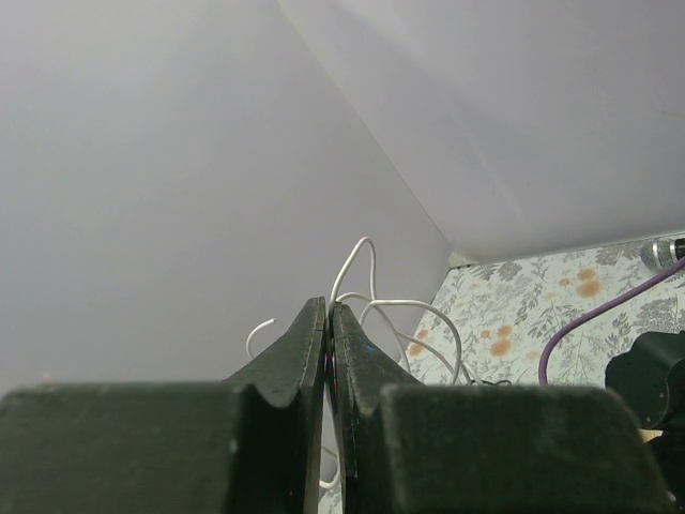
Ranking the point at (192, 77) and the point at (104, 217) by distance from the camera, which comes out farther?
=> The point at (192, 77).
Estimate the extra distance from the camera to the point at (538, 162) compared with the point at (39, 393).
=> 0.755 m.
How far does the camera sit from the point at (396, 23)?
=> 0.754 m.
